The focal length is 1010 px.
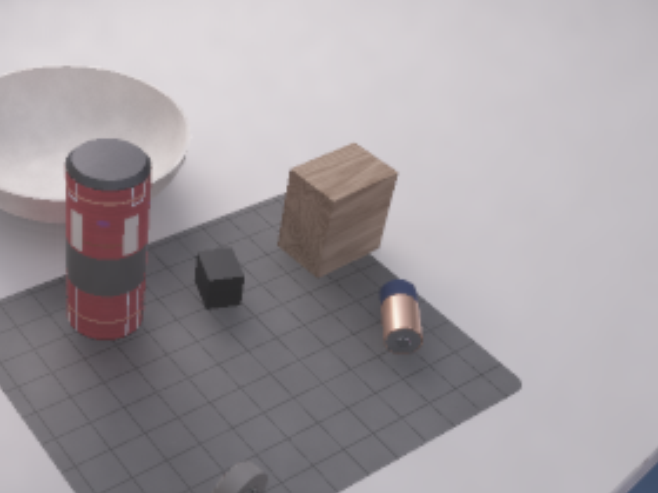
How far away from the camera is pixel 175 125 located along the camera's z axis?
809mm

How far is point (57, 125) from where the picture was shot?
833 millimetres

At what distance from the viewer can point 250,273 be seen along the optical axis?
2.444 ft

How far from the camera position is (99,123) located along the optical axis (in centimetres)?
83.9

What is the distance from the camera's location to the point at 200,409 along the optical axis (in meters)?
0.635

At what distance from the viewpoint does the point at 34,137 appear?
0.820m

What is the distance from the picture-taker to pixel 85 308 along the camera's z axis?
0.645 metres

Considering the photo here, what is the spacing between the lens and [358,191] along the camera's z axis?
72.4 centimetres
